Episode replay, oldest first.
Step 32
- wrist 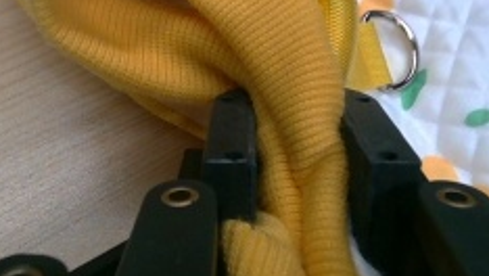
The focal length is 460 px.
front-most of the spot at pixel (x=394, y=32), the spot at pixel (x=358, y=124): spot at pixel (x=358, y=124)
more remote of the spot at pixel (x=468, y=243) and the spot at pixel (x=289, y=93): spot at pixel (x=289, y=93)
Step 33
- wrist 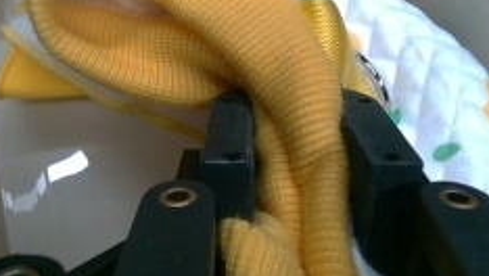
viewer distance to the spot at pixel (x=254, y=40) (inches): 3.5
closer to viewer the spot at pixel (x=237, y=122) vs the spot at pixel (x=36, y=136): spot at pixel (x=237, y=122)
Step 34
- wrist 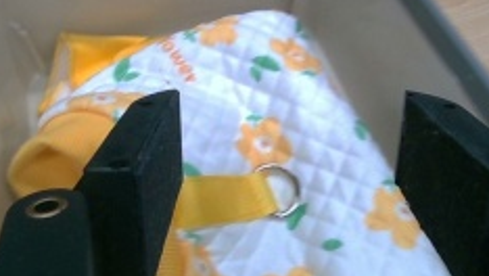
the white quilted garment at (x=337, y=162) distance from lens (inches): 8.2
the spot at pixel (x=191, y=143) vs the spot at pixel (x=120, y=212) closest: spot at pixel (x=120, y=212)
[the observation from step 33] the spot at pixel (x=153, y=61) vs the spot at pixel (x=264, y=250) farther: spot at pixel (x=153, y=61)
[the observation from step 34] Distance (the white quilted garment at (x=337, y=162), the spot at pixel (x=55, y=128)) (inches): 4.8
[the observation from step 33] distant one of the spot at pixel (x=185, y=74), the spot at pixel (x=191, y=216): spot at pixel (x=185, y=74)
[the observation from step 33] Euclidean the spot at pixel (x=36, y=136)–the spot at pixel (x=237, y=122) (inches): 5.0
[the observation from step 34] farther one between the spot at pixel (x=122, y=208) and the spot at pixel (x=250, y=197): spot at pixel (x=250, y=197)
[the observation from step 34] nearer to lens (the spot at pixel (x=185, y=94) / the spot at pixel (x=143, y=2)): spot at pixel (x=185, y=94)
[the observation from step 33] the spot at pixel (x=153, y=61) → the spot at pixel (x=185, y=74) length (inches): 0.3
